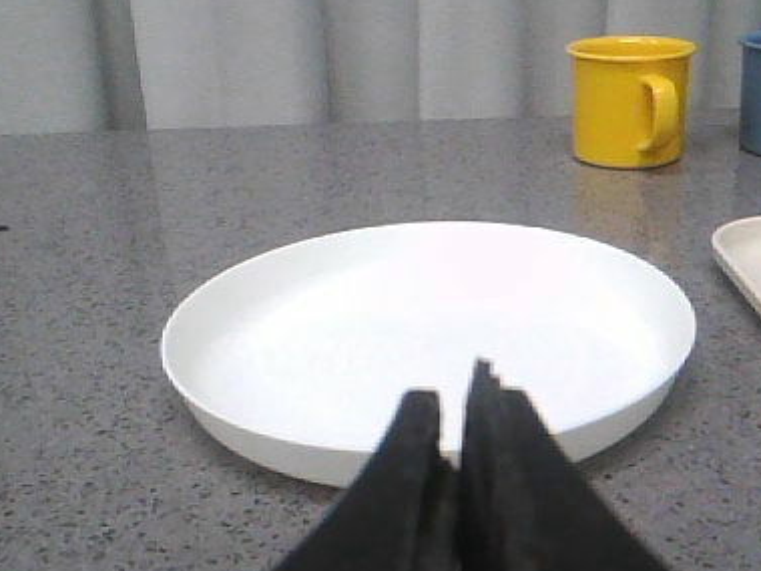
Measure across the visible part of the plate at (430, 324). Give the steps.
Physical size: about 17.7 cm
Edges: (168, 377), (695, 319)
Size in pixels = sqrt((695 - 168)^2 + (377 - 319)^2) = 530 px
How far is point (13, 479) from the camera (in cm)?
29.8
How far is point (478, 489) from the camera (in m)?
0.105
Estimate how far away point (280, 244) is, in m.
0.491
